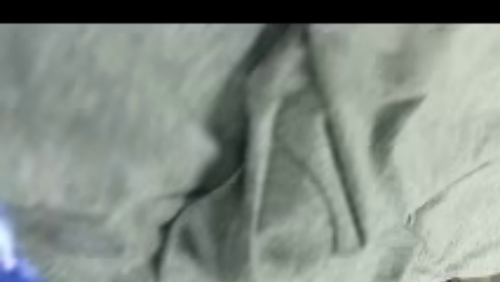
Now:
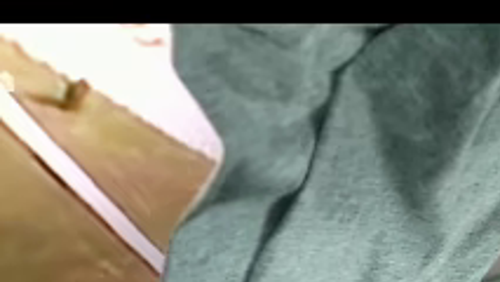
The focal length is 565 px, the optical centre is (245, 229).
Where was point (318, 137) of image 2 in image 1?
[159, 278]
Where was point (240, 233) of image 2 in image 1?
out of view
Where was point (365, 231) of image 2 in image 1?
out of view
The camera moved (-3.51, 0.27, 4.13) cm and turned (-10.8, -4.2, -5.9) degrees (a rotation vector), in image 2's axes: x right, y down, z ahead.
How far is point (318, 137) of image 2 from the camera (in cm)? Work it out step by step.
Match in image 1: (159, 278)
Lens distortion: small
With the camera's turn undone = (159, 278) rotated by (10.8, 4.2, 5.9) degrees = (202, 164)
Shift in x = 202 - 318 = -116 px
Pixels from centre = 202 - 245 = -43 px
Depth = (focal length * move right - pixels from centre * move ahead) / shift = (565 * (-3.51) - (-43) * 4.13) / (-116) = (-1983.15 - (-177.59)) / (-116) = -1805.56 / (-116) = 15.6 cm
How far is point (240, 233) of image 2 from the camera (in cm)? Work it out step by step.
Match in image 1: out of view, so can't triangulate
Estimated depth: about 16.7 cm
